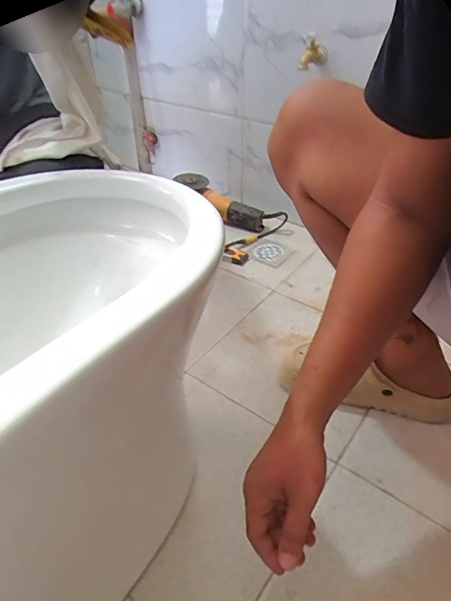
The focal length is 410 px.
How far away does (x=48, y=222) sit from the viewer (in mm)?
497

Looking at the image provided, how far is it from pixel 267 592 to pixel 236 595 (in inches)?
1.44

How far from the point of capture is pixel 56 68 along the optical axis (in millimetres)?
539

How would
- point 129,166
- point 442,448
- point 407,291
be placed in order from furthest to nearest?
1. point 129,166
2. point 442,448
3. point 407,291

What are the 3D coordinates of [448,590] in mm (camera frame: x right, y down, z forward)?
(261, 340, 485)

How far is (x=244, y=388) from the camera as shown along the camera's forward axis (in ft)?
2.380

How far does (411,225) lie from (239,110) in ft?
2.466

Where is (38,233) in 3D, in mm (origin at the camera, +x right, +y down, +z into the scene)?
(-223, -81, 494)

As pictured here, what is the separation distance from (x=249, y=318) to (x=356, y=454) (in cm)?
33.5

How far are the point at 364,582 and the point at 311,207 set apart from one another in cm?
45.6

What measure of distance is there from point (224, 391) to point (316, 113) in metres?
0.457

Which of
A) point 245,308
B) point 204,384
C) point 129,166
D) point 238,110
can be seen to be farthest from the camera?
point 129,166

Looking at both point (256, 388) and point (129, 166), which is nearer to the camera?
point (256, 388)

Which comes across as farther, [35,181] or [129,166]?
[129,166]

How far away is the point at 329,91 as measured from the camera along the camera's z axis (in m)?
0.481

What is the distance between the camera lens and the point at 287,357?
698mm

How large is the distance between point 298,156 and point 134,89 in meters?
0.762

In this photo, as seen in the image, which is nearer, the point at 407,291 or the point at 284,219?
the point at 407,291

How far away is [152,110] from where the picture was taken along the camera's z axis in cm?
112.3

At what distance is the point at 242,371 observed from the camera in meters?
0.756

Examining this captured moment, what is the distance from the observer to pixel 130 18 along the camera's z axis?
0.917 metres

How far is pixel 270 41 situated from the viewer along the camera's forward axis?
85.5 centimetres

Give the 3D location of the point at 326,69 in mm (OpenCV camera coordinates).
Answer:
(207, -472, 845)
